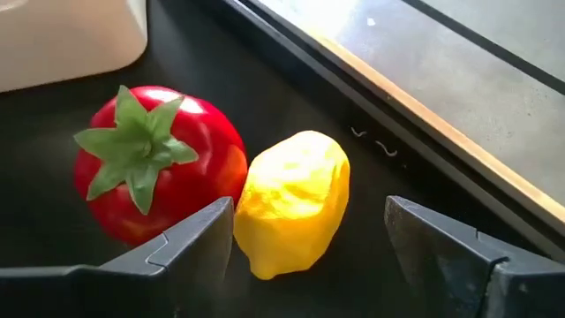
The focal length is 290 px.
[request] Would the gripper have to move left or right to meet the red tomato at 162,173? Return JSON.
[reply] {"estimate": "left"}
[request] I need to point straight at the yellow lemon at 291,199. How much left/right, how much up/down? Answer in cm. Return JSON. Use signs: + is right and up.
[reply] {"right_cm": -0.9, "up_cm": 0.0}
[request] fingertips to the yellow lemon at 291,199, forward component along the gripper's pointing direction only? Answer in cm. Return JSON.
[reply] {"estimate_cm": 0.7}
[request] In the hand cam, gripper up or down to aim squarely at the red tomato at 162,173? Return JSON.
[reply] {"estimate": "up"}
